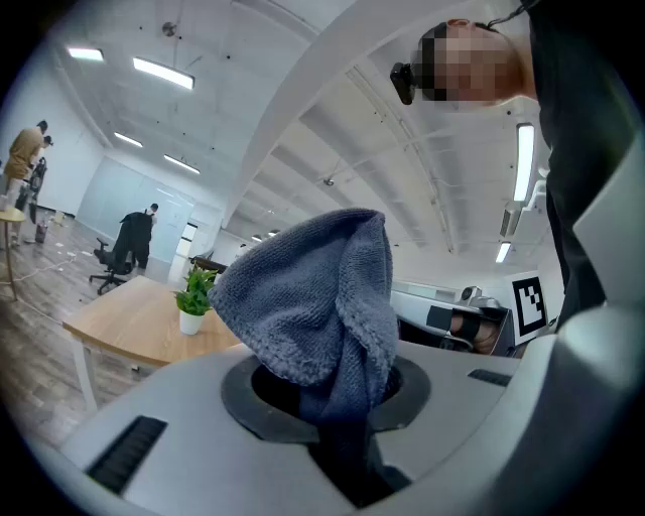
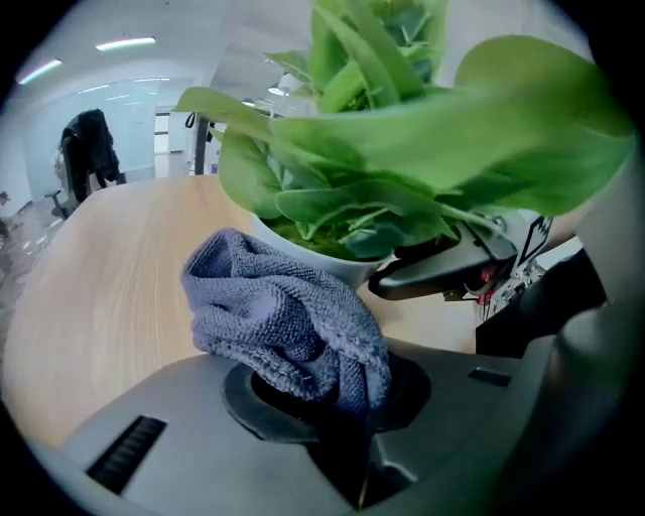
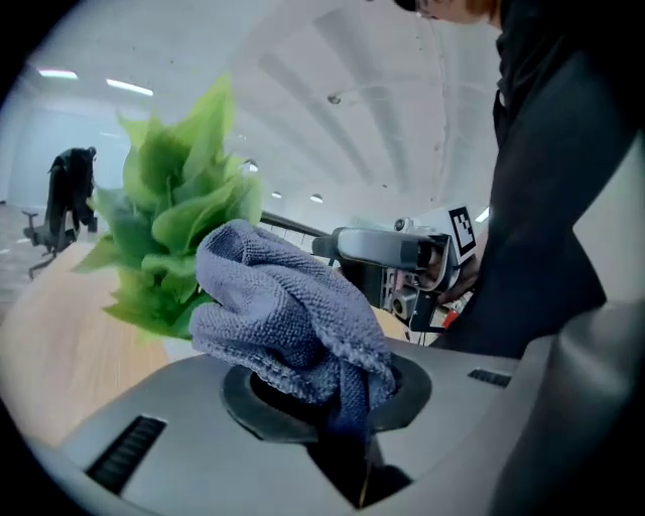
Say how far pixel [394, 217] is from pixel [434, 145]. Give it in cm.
308.6 cm.
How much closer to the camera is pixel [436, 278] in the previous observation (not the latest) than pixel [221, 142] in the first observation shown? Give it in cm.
272.4 cm.
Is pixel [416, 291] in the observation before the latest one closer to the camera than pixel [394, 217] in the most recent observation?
Yes.
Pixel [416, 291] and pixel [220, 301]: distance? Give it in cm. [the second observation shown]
11.4 cm.
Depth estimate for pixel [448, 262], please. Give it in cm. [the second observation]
8.0 cm.
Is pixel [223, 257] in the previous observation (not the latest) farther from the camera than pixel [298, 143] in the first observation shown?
No.
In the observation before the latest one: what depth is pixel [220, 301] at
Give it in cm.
6.6 cm.
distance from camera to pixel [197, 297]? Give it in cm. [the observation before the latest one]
6.6 cm.
